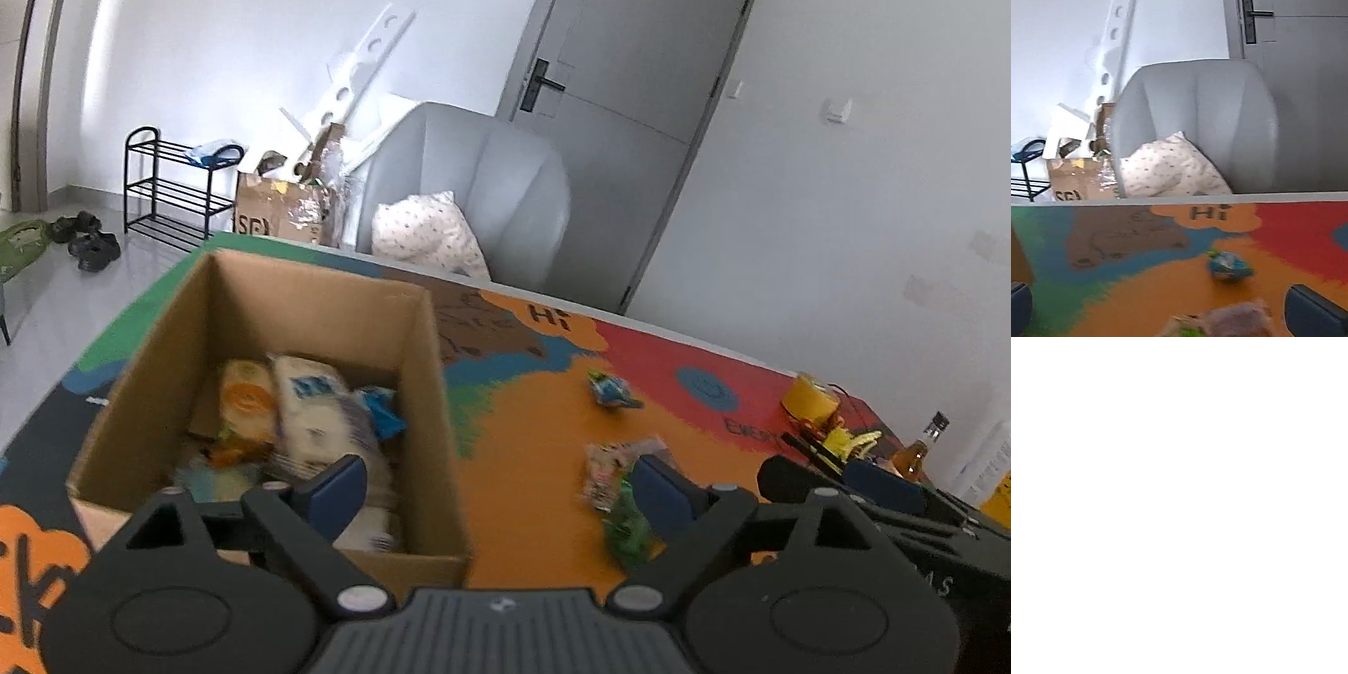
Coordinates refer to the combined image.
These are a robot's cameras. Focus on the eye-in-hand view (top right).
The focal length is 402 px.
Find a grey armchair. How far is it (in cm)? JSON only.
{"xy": [1198, 116], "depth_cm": 113.8}
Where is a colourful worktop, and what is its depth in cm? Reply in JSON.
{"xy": [1304, 266], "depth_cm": 40.6}
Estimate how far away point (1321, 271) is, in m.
0.390
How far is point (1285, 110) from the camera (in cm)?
190.3
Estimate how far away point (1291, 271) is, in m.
0.402
